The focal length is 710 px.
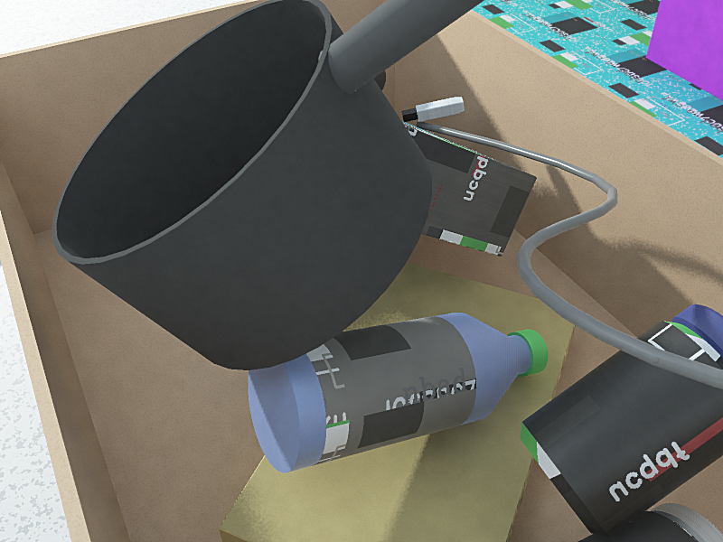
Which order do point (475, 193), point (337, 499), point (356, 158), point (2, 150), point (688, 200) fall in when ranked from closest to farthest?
point (356, 158), point (337, 499), point (688, 200), point (475, 193), point (2, 150)

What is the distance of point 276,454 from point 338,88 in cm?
20.1

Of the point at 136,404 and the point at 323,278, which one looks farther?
the point at 136,404

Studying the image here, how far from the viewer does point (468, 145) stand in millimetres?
671

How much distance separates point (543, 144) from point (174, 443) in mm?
360

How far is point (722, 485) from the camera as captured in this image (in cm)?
45.5

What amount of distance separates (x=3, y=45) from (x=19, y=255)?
684 millimetres

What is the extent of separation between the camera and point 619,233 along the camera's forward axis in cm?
52.7

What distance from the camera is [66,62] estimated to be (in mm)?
583

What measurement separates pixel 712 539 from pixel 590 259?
0.26 meters

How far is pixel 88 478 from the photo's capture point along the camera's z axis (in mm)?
332

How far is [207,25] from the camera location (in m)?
0.62

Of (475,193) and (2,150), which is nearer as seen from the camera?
(475,193)

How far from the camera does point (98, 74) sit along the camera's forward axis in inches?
23.69

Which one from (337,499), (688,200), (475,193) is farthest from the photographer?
(475,193)

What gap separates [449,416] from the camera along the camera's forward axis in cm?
41.0

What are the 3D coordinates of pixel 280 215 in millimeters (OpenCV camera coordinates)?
(-33, -22, 288)

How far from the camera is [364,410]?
1.228 feet

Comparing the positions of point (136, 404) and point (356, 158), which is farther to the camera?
point (136, 404)

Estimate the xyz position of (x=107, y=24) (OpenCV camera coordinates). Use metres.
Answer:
(-0.360, -0.350, 1.013)

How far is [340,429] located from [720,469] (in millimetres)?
266

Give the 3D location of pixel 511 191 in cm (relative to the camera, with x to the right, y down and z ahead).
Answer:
(11.0, -5.8, 52.1)

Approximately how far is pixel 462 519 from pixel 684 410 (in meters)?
0.14
